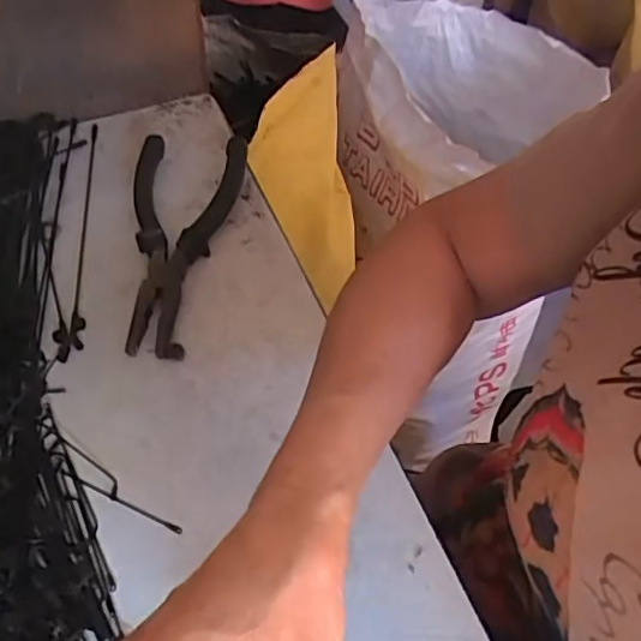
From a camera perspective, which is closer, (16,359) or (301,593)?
(301,593)

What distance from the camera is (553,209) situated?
0.293m

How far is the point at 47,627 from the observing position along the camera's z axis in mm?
305

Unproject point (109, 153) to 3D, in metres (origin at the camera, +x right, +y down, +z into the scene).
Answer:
(-0.156, -0.124, 0.497)

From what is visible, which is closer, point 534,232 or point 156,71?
point 534,232

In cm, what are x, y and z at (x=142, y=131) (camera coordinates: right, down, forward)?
(-13.6, -14.5, 51.5)

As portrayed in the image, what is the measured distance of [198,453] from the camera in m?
0.361

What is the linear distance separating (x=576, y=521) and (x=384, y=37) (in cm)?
78.2

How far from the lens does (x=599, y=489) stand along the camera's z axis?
24.7 cm

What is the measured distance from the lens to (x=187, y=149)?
1.665ft

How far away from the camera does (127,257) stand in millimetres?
440

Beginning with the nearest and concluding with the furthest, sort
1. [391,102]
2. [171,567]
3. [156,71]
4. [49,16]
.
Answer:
[171,567]
[49,16]
[156,71]
[391,102]

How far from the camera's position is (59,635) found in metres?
0.304

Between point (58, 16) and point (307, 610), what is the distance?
0.421 m

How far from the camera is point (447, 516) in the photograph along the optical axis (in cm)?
48.5

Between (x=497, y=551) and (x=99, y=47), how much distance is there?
0.440 meters

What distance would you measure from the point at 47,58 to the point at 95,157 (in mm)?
74

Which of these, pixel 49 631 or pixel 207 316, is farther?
pixel 207 316

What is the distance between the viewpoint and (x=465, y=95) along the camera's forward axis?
93.5 centimetres

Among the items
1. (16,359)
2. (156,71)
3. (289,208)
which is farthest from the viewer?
(289,208)

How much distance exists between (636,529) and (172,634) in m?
0.159

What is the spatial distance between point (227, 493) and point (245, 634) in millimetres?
160

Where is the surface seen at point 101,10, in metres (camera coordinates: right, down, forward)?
(-0.149, -0.212, 0.459)
